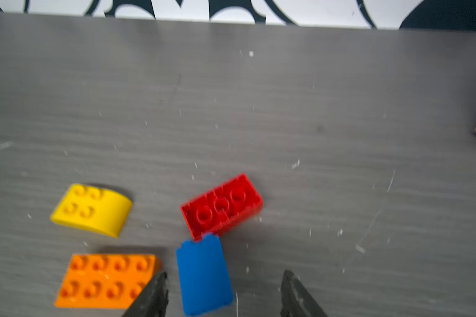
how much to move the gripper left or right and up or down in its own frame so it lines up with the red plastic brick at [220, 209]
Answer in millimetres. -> 7 mm left, then 23 mm down
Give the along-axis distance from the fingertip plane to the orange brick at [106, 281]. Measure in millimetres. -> 28 mm
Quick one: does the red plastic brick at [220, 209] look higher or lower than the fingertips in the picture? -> higher
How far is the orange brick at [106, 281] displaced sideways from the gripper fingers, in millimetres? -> 82 mm left
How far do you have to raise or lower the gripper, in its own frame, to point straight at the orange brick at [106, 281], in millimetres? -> 42 mm down
